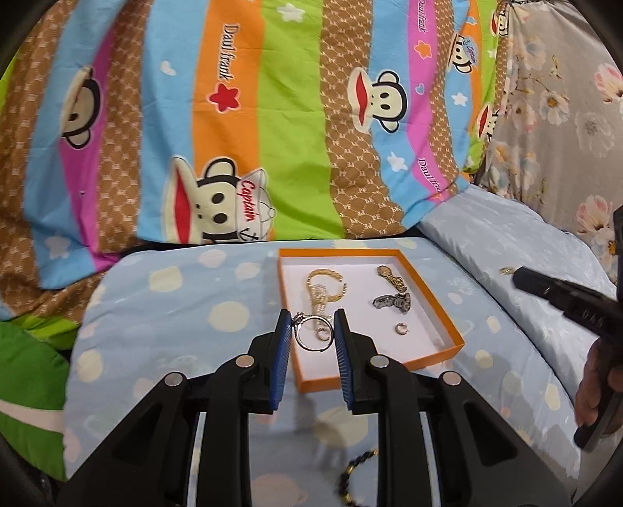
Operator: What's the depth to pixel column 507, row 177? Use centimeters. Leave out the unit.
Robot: 84.9
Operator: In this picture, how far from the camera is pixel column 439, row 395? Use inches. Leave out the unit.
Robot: 2.2
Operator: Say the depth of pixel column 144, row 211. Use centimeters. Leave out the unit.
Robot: 35.8
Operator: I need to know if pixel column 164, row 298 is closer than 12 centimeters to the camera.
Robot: No.
